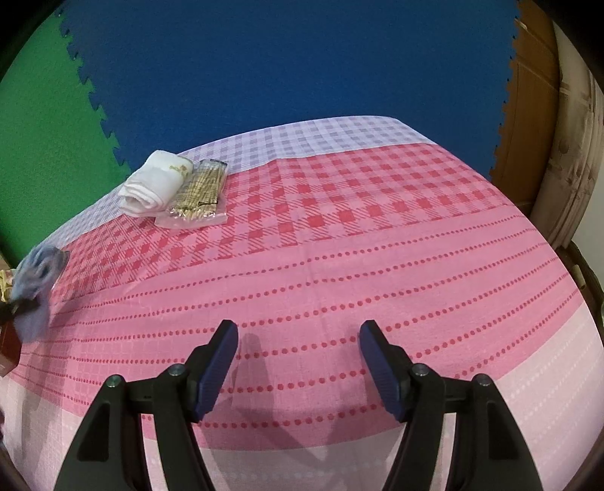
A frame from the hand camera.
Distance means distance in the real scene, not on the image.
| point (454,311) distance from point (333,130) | 33 cm |
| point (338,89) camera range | 34 cm |
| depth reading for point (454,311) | 12 cm |
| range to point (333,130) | 34 cm |
